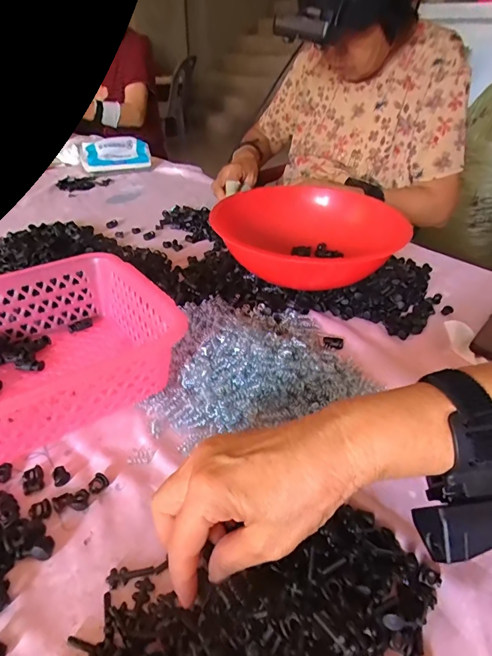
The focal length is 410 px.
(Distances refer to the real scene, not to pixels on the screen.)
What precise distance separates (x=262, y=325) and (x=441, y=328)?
0.693ft

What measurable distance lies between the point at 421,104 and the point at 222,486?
2.550ft

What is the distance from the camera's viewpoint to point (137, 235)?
0.706m

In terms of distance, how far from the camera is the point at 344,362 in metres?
0.423

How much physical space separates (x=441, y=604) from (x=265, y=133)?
1012 millimetres

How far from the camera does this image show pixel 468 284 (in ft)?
1.900

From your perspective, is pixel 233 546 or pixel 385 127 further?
pixel 385 127

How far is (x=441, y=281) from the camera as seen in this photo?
589mm

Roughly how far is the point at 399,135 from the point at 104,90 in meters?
1.186

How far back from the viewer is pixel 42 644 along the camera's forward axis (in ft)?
0.773

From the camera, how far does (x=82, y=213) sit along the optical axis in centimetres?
78.3

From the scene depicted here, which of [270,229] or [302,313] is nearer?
[302,313]

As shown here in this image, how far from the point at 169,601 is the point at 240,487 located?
9.6cm

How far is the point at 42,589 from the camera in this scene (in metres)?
0.258

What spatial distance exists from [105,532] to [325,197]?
0.487m

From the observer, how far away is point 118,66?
1.386 metres

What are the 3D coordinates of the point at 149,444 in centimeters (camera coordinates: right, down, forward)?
(-8.2, 9.9, 34.7)

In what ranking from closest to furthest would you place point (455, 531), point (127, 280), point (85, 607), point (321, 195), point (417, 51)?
point (455, 531) → point (85, 607) → point (127, 280) → point (321, 195) → point (417, 51)

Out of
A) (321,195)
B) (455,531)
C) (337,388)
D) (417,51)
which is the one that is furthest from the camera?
(417,51)

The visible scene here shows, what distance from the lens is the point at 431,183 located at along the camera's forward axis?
2.506 ft

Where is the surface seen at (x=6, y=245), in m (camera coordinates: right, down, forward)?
(-0.347, -0.120, 0.591)

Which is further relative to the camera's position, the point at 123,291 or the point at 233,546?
the point at 123,291

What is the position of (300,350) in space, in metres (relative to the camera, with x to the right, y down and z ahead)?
(0.055, 0.023, 0.413)
